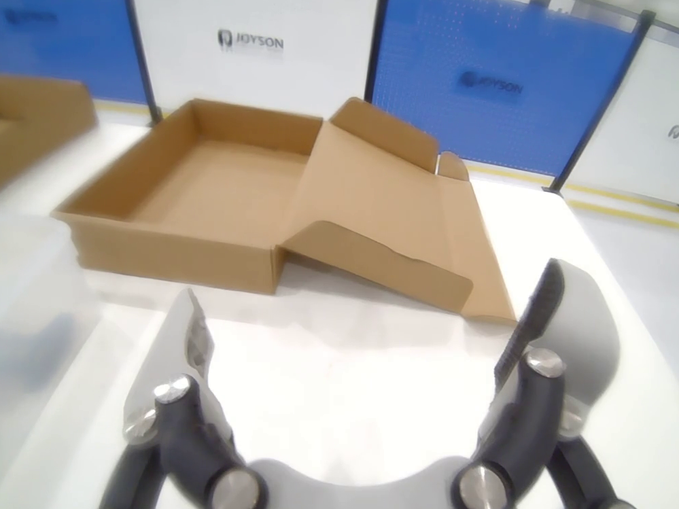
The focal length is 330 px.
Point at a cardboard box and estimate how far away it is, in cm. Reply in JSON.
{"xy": [221, 189], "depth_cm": 45.6}
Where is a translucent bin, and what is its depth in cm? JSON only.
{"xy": [19, 304], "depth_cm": 19.9}
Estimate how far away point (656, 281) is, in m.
1.92
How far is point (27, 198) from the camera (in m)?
0.40
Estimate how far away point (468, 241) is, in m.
0.45
